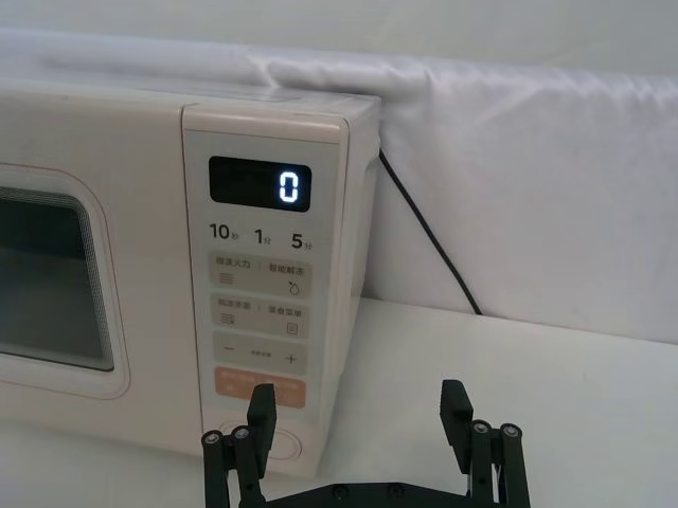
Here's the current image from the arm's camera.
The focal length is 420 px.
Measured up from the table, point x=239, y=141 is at 9.6 in.
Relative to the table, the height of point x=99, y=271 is 6.1 in.
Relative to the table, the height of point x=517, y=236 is 4.6 in.
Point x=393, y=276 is 1.4 in above the table.
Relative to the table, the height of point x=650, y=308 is 2.0 in.
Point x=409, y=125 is 9.0 in above the table.
